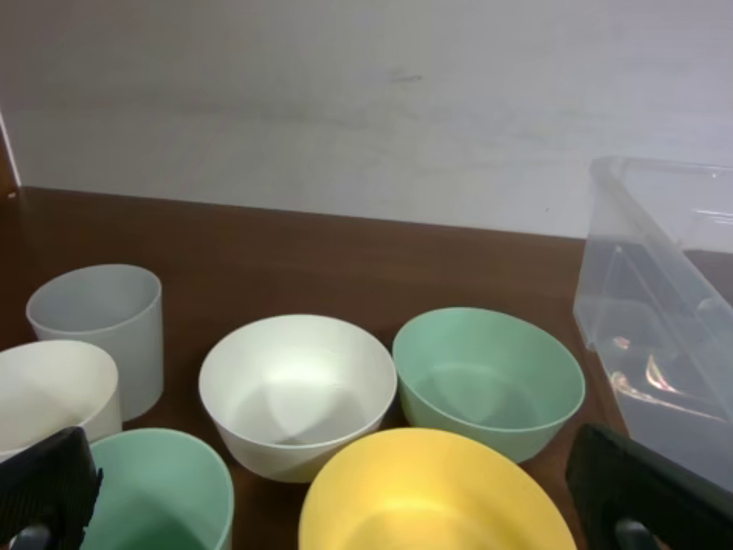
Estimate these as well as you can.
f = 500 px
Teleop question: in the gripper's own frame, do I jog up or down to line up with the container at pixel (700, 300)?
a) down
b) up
a
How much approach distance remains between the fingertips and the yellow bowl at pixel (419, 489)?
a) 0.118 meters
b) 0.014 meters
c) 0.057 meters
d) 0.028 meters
a
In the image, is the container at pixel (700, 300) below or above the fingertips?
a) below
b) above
b
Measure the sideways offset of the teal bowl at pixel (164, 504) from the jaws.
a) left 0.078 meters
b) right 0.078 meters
a
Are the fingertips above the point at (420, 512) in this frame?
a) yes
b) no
a
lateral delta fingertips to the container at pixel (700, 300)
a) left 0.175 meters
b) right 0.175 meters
b
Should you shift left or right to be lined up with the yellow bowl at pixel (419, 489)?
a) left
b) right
b
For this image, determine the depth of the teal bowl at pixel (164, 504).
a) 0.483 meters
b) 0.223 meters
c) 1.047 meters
b
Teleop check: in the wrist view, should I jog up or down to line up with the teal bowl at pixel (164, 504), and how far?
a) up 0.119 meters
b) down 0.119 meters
b
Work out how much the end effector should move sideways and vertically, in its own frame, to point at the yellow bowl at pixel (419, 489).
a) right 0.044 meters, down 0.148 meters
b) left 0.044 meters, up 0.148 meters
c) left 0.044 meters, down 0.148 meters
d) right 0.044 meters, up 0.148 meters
a
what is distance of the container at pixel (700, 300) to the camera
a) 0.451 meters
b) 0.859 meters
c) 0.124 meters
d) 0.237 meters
d
